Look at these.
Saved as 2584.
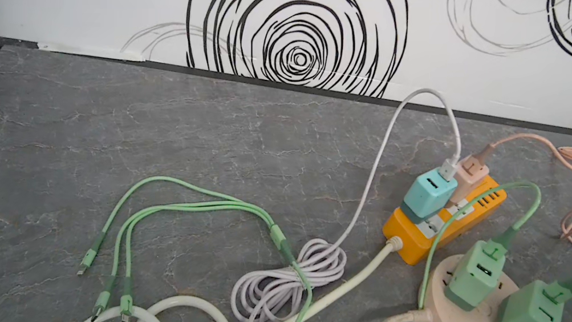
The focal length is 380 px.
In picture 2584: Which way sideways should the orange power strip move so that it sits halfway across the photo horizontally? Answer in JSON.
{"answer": "left"}
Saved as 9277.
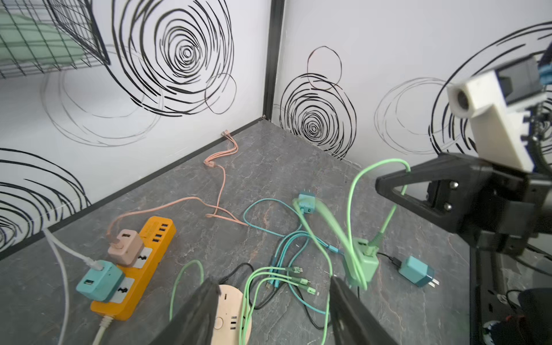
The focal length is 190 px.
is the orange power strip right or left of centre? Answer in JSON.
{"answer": "left"}
